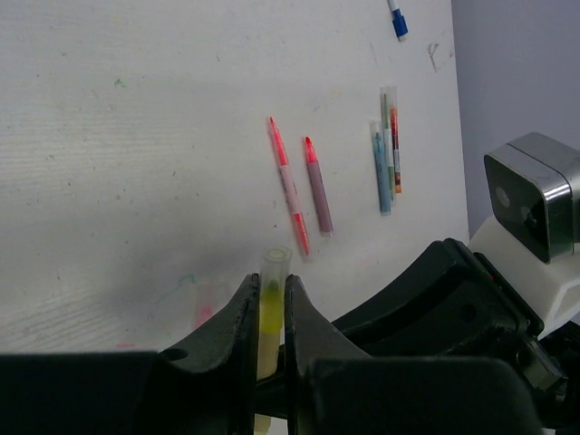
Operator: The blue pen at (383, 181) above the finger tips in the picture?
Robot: yes
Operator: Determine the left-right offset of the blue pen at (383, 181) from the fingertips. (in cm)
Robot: 12.2 right
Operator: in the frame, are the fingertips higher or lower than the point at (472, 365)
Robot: higher
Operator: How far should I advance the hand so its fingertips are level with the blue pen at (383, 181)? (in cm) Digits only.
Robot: 25.4
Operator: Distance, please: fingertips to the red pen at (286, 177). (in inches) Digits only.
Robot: 7.7
